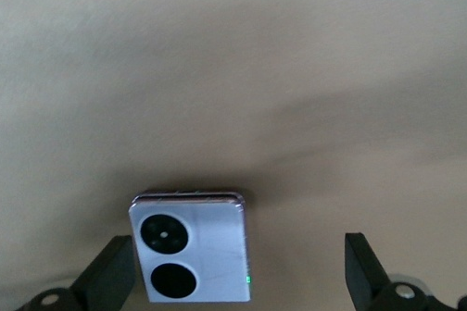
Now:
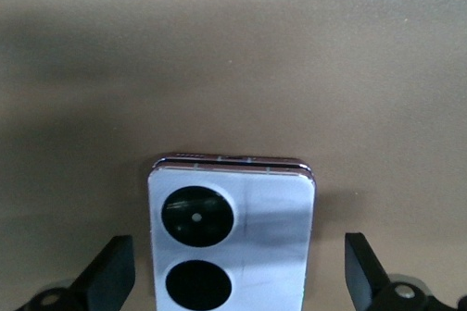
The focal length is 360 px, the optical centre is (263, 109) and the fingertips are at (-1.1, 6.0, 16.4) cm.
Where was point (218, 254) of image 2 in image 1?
[183, 258]
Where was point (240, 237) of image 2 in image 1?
[195, 246]
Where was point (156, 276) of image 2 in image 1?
[144, 275]
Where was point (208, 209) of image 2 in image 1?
[170, 229]
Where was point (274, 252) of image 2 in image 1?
[221, 254]
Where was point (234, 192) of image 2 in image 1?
[186, 216]
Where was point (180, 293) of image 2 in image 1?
[162, 287]
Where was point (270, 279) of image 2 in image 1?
[222, 274]
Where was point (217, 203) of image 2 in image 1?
[175, 224]
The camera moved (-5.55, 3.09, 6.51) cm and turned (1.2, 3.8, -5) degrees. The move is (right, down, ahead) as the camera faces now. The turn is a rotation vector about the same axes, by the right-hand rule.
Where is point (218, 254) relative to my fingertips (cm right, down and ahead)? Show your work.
Match in image 1: (183, 258)
Lens distortion: small
With the camera's turn undone = (183, 258) rotated by (-1.2, -3.8, 5) degrees = (143, 261)
Shift in x = 143 - 218 = -75 px
Pixels from centre = 143 - 263 = -120 px
Depth = (focal length × move right - pixels from centre × move ahead) / shift = (360 × (-5.55) - (-120) × 6.51) / (-75) = (-1998 - (-781.2)) / (-75) = -1216.8 / (-75) = 16.2 cm
Right of the camera = (x - centre x) × depth / focal length = (218 - 263) × 16.2 / 360 = -2.0 cm
Down from the camera = (y - centre y) × depth / focal length = (254 - 109) × 16.2 / 360 = 6.5 cm
From the fingertips = (right, down, depth) - fingertips = (-2.0, 6.5, 16.2) - (-1.1, 6.0, 16.4) = (-0.9, 0.5, -0.2) cm
Is that point where the fingertips would close? yes
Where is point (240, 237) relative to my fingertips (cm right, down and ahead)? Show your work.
Match in image 1: (195, 246)
Lens distortion: small
With the camera's turn undone = (195, 246) rotated by (-1.2, -3.8, 5) degrees = (157, 249)
Shift in x = 157 - 240 = -83 px
Pixels from centre = 157 - 263 = -106 px
Depth = (focal length × move right - pixels from centre × move ahead) / shift = (360 × (-5.55) - (-106) × 6.51) / (-83) = (-1998 - (-690.06)) / (-83) = -1307.94 / (-83) = 15.8 cm
Right of the camera = (x - centre x) × depth / focal length = (240 - 263) × 15.8 / 360 = -1.0 cm
Down from the camera = (y - centre y) × depth / focal length = (237 - 109) × 15.8 / 360 = 5.6 cm
From the fingertips = (right, down, depth) - fingertips = (-1.0, 5.6, 15.8) - (-1.1, 6.0, 16.4) = (0.1, -0.4, -0.6) cm
Is that point where the fingertips would close? yes
